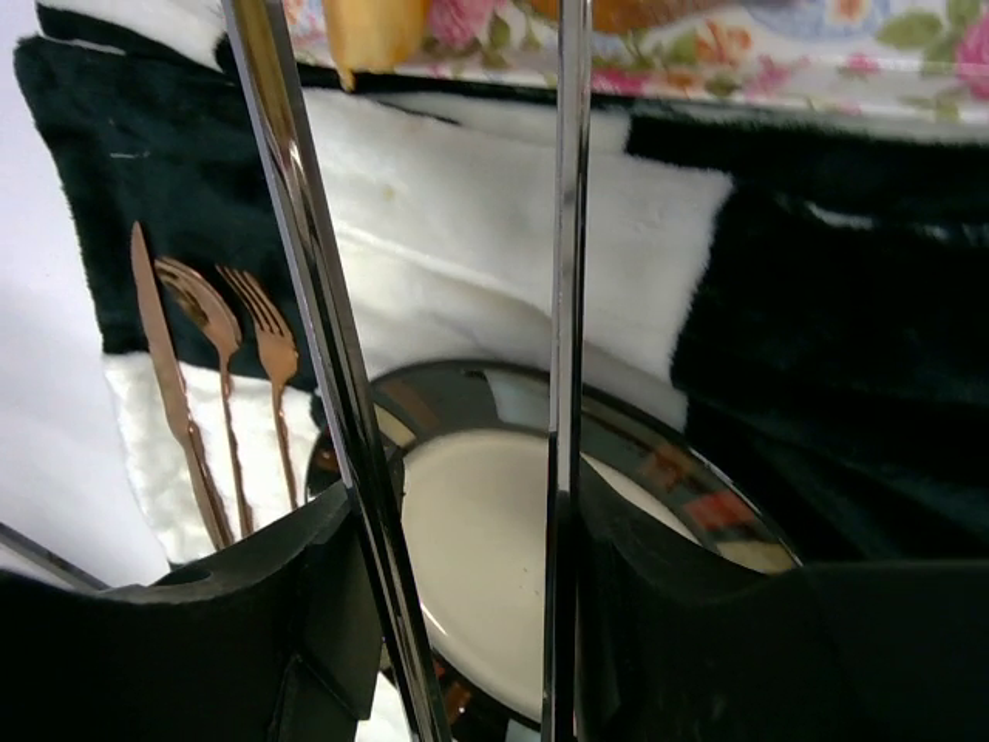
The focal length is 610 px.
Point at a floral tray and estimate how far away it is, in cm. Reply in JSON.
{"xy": [873, 57], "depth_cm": 14.6}
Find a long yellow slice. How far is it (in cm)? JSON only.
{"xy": [376, 34], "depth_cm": 15.9}
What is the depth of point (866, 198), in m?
0.150
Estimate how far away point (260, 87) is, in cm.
8.2
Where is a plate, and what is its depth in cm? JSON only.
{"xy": [469, 421], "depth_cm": 22.4}
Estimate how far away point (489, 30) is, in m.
0.184
